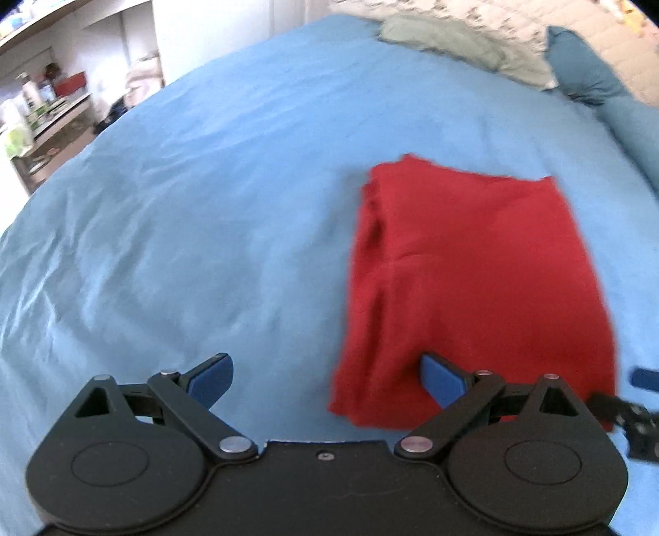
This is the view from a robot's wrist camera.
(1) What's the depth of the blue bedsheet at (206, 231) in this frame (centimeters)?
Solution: ~23.9 cm.
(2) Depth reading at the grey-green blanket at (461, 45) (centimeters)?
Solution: ~70.7 cm.
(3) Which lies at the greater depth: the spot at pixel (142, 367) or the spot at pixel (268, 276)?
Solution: The spot at pixel (268, 276).
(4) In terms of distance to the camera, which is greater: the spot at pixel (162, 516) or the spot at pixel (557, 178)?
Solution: The spot at pixel (557, 178).
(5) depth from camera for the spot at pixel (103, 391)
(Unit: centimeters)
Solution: ~7.3 cm.
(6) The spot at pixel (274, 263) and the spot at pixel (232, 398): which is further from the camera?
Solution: The spot at pixel (274, 263).
